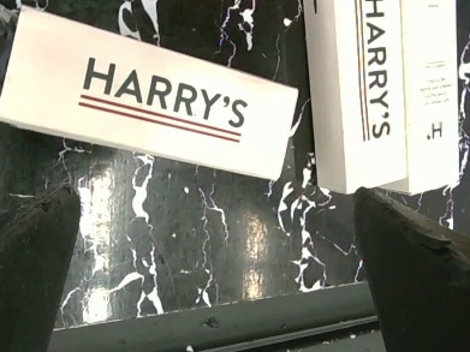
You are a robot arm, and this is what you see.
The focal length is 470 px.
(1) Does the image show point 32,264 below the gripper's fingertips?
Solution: Yes.
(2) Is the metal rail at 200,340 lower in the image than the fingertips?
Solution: Yes.
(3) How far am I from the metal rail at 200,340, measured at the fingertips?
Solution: Looks like 214 millimetres.
